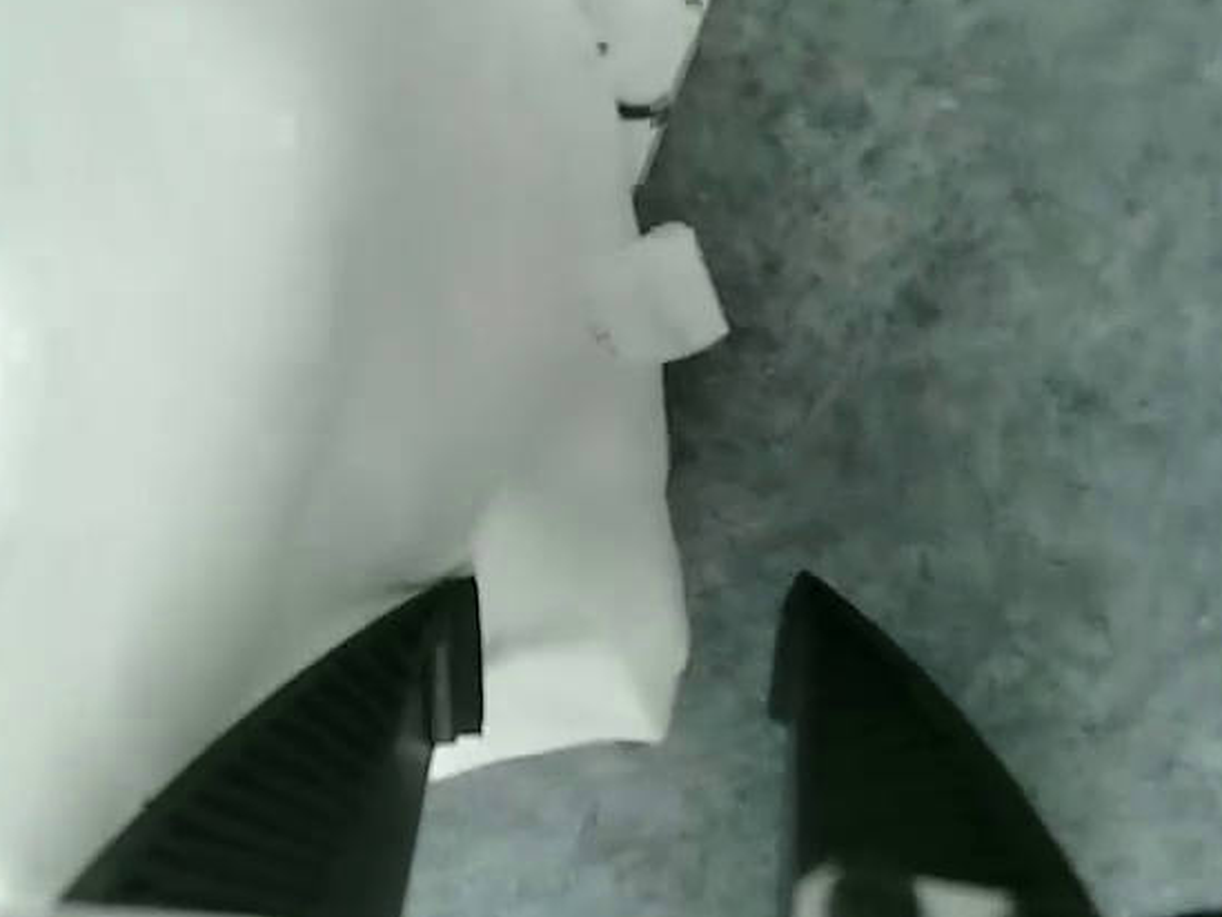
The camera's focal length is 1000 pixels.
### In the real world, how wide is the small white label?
That'd be about 18 mm.

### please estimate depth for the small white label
Maybe 135 mm.

